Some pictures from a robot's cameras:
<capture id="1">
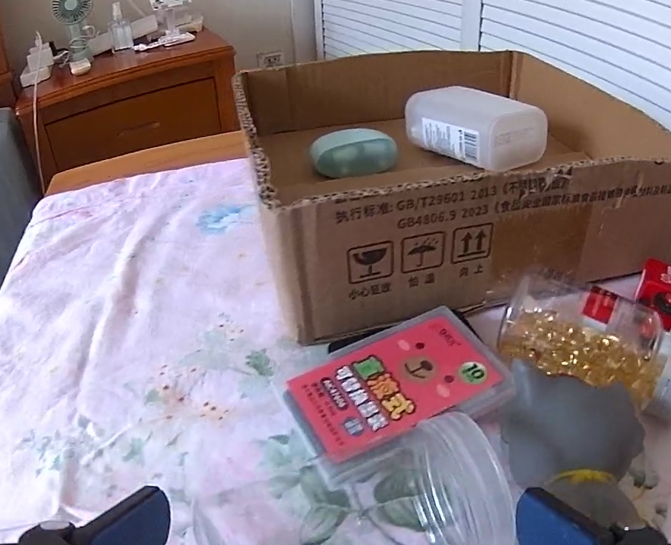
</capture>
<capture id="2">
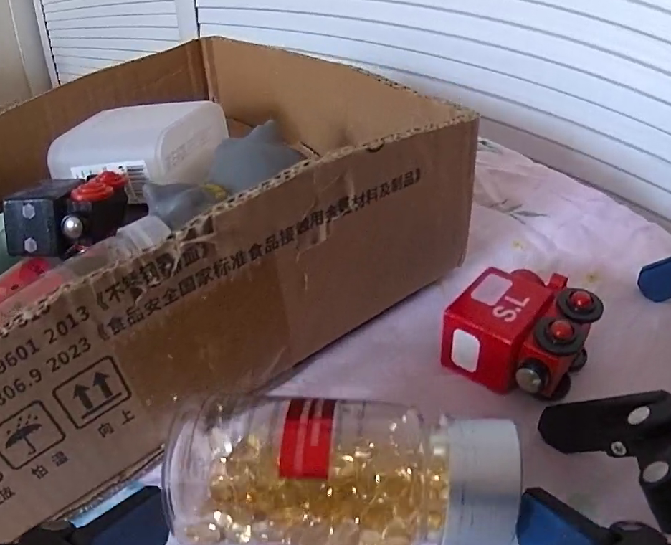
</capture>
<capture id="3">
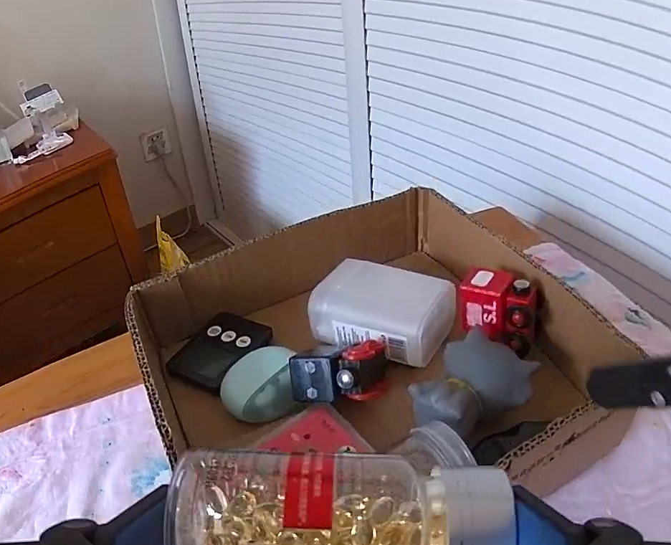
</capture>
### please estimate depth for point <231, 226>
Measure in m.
Maybe 1.611 metres.

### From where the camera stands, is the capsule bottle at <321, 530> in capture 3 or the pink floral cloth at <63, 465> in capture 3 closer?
The capsule bottle, I think.

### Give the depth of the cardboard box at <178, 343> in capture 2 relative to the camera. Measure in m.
About 0.152 metres.

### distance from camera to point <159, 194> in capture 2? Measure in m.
Approximately 0.191 metres.

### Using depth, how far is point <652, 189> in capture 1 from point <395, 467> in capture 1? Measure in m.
The distance is about 0.194 metres.

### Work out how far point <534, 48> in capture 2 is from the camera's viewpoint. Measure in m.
Somewhere near 0.416 metres.

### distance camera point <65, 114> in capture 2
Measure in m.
About 0.313 metres from the camera.

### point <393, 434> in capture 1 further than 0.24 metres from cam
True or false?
False

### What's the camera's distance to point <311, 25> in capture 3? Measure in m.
Estimated at 0.859 metres.

